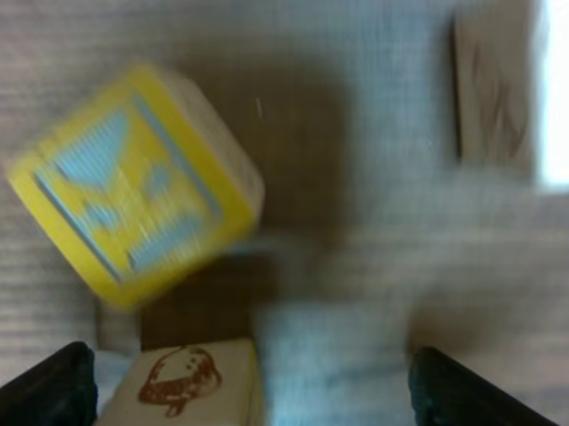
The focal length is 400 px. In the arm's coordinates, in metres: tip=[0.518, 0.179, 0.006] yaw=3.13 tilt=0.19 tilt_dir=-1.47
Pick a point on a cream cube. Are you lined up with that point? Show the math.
Cream cube: at (187, 393)
Where the gripper would land: (261, 365)
Gap right in the image ≈ -0.015 m
Gap up in the image ≈ 0.002 m
Image right, in the arm's axes = (cos(yaw), sin(yaw)) = (cos(3.13), sin(3.13)) = (-1.000, 0.012)
Image up, in the arm's axes = (-sin(yaw), cos(yaw)) = (-0.012, -1.000)
Move = gap right * image right + gap up * image up = -0.015 * (-1.000, 0.012) + 0.002 * (-0.012, -1.000) = (0.015, -0.002) m
Goal = tip + move = (0.518, 0.179) + (0.015, -0.002) = (0.533, 0.177) m
Distance to move = sqrt(0.015^2 + (-0.002)^2) = 0.015 m
Lined up (within 0.02 m)? 0.015 < 0.02, so yes
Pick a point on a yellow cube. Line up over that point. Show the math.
Yellow cube: at (138, 183)
Where the gripper would land: (261, 365)
Gap right in the image ≈ -0.019 m
Gap up in the image ≈ 0.047 m
Image right, in the arm's axes = (cos(yaw), sin(yaw)) = (cos(3.13), sin(3.13)) = (-1.000, 0.012)
Image up, in the arm's axes = (-sin(yaw), cos(yaw)) = (-0.012, -1.000)
Move = gap right * image right + gap up * image up = -0.019 * (-1.000, 0.012) + 0.047 * (-0.012, -1.000) = (0.018, -0.047) m
Goal = tip + move = (0.518, 0.179) + (0.018, -0.047) = (0.536, 0.132) m
Distance to move = sqrt(0.018^2 + (-0.047)^2) = 0.050 m
Lined up already (within 0.02 m)? 0.050 >= 0.02, so no
